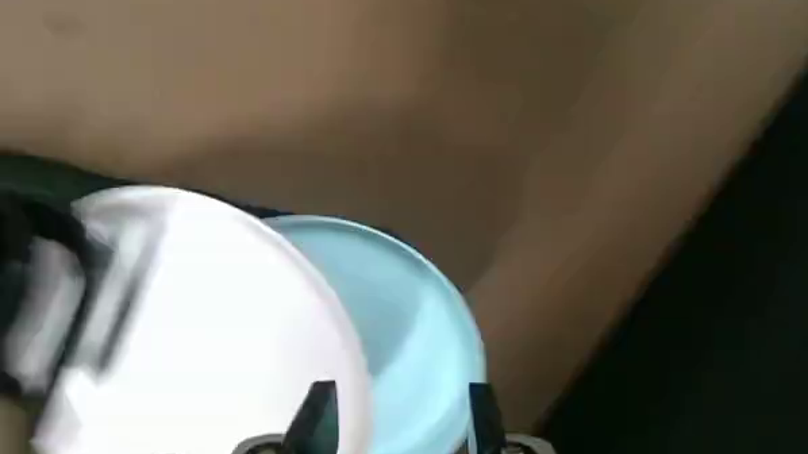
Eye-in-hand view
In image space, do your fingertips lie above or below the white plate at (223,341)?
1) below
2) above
1) below
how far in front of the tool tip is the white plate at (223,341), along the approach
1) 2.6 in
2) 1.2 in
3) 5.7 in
1) 2.6 in
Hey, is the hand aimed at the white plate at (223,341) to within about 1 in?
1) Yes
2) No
2) No
